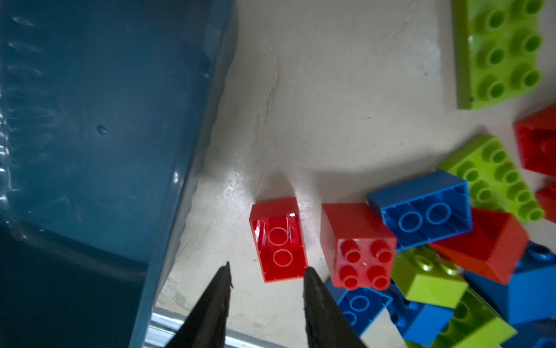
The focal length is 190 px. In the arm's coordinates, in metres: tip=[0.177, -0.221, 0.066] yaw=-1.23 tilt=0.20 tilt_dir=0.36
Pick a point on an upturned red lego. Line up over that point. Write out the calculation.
Upturned red lego: pixel (278, 239)
Going straight down, the gripper lands at: (270, 243)
Offset right in the picture ≈ 0.005 m
Offset up in the picture ≈ 0.002 m
Picture right, in the arm's axes = (cos(yaw), sin(yaw)) = (cos(-1.23), sin(-1.23)) = (0.334, -0.942)
Picture up, in the arm's axes = (-sin(yaw), cos(yaw)) = (0.942, 0.334)
Move = offset right × picture right + offset up × picture up = 0.005 × (0.334, -0.942) + 0.002 × (0.942, 0.334) = (0.004, -0.004) m
Target = tip + move = (0.177, -0.221) + (0.004, -0.004) = (0.181, -0.225) m
Distance to move = √(0.004² + (-0.004)²) = 0.006 m
Lined up before the move (within 0.02 m)? 0.006 < 0.02, so yes
